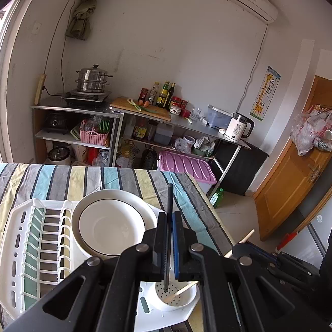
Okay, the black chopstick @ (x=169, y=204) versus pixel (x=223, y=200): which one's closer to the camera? the black chopstick @ (x=169, y=204)
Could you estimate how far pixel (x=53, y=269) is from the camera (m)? 0.181 meters
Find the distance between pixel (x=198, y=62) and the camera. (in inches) 48.8 inches
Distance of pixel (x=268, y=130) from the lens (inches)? 67.4 inches
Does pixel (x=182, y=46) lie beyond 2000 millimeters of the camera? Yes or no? no
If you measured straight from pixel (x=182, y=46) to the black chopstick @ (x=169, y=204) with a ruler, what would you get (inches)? 60.5 inches
